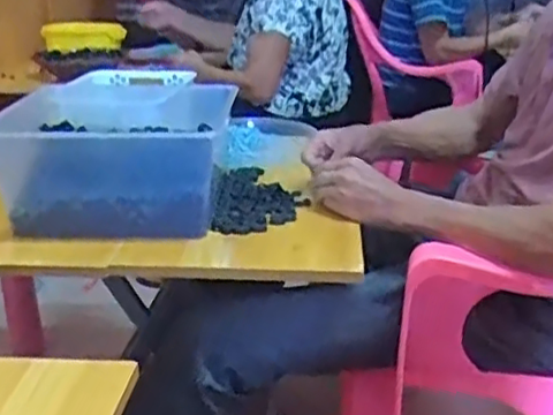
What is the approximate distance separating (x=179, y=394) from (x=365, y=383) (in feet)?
0.825

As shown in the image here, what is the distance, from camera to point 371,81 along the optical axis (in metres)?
2.029

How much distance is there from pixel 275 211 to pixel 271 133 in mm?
328

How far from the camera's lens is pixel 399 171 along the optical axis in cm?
124.3

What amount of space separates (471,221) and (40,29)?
5.554ft

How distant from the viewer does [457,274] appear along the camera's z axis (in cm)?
88.6

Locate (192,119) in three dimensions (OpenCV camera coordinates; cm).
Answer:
(-13.0, -13.7, 117.1)

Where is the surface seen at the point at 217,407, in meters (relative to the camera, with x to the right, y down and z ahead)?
(-0.077, 0.260, 0.980)

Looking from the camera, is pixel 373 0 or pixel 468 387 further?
pixel 373 0

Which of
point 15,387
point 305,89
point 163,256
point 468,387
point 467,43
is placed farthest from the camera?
point 467,43

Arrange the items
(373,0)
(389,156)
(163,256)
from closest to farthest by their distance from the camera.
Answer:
(163,256), (389,156), (373,0)

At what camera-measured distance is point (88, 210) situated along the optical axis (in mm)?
924

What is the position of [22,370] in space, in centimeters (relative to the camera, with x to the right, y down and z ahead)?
(-22.7, 14.5, 67.3)

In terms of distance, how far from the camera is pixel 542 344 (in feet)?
3.214

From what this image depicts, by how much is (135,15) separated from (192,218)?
4.807 ft

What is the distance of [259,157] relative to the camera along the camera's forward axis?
4.003ft

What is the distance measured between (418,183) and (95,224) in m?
0.593

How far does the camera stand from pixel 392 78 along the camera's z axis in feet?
6.882

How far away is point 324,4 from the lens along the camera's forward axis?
1649mm

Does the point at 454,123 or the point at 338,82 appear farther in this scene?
the point at 338,82

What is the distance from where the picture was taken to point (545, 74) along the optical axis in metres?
1.013

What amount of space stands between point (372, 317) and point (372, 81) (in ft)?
3.949

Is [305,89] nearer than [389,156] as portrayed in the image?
No
